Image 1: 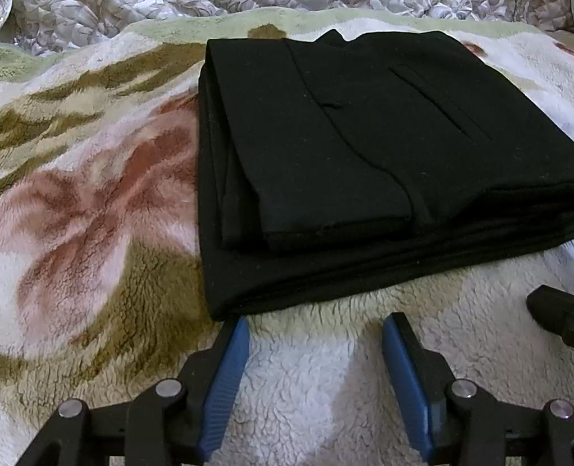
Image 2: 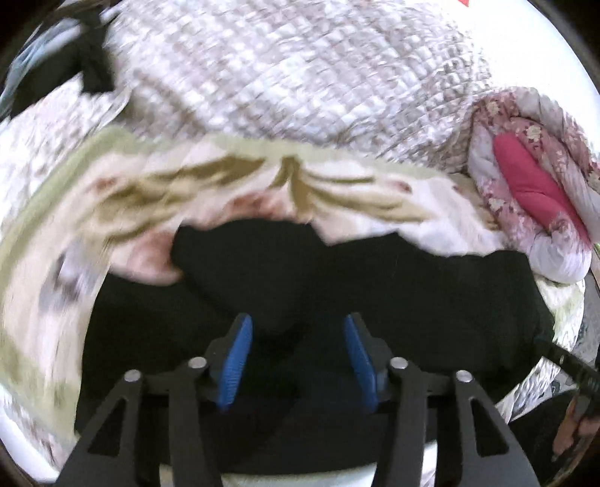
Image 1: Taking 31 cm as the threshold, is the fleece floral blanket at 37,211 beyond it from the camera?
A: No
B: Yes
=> A: No
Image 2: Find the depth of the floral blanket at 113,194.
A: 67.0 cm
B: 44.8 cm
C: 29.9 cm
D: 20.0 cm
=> D: 20.0 cm
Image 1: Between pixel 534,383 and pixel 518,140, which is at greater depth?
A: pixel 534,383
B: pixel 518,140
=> B: pixel 518,140
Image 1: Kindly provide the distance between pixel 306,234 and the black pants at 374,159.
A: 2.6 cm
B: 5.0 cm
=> B: 5.0 cm
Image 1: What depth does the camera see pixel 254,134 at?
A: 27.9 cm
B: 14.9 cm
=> B: 14.9 cm
